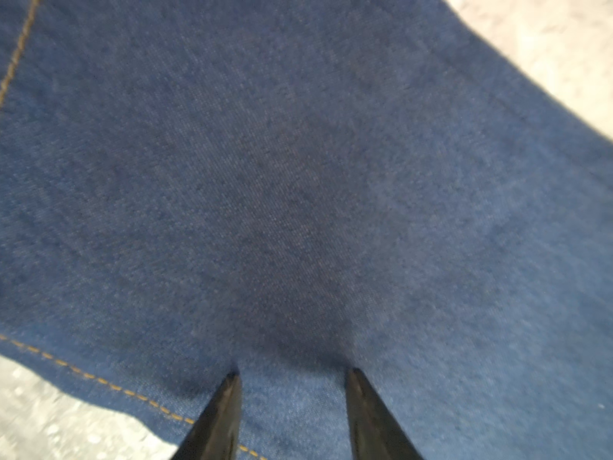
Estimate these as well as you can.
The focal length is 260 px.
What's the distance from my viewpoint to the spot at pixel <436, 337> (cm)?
10
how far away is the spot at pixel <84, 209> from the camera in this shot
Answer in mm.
82
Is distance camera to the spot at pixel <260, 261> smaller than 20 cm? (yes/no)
yes
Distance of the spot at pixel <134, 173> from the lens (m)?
0.08
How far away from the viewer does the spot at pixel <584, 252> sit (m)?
0.10
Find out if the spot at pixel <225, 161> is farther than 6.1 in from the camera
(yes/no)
no
